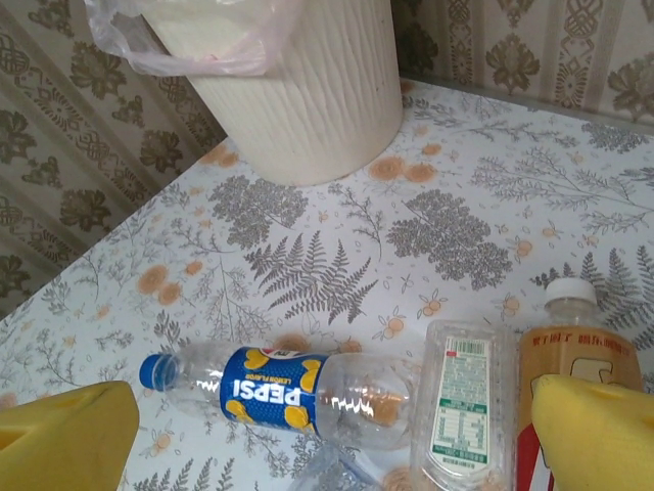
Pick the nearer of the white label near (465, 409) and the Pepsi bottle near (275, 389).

The white label.

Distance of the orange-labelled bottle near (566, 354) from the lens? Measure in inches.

9.0 inches.

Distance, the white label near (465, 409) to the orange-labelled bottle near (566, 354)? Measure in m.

0.067 meters.

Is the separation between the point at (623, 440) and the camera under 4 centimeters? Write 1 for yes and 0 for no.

0

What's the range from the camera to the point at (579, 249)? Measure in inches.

13.0 inches.

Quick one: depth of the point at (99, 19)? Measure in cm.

34.7 centimeters.

